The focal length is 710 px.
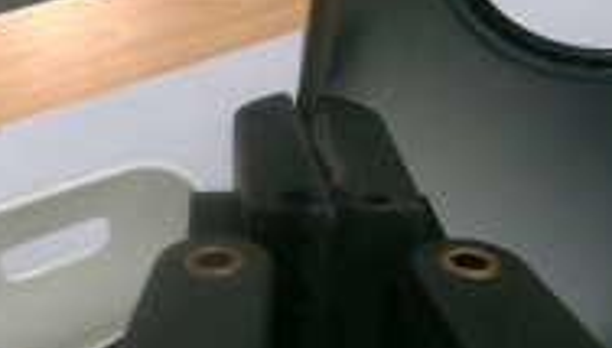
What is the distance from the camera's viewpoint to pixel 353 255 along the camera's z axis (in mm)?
85

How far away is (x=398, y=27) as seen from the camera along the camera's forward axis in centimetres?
12.1

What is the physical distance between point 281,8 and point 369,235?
0.394 m

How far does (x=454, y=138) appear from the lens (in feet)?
0.461

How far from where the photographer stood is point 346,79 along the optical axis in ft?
0.423

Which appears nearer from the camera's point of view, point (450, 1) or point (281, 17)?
point (450, 1)

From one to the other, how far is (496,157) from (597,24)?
1.216 feet

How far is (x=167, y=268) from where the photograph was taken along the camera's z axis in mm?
76

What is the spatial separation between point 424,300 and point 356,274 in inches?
0.50

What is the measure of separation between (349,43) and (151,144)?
0.807ft

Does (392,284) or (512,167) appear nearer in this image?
(392,284)

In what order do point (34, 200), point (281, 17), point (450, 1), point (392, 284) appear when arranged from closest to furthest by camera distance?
1. point (392, 284)
2. point (450, 1)
3. point (34, 200)
4. point (281, 17)

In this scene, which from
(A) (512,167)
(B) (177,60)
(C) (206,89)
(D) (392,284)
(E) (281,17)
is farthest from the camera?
(E) (281,17)

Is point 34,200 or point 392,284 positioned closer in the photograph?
point 392,284

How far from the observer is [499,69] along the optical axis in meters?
0.129

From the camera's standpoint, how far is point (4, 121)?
0.372 meters

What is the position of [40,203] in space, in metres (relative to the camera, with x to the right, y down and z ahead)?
(-0.084, 0.009, 0.218)

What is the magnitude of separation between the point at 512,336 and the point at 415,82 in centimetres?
7.1

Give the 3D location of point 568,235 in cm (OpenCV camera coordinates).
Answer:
(5.7, 1.4, 15.8)

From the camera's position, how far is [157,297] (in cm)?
7.2

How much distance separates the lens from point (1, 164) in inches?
13.04

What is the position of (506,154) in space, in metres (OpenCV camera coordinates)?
(0.039, -0.004, 0.144)
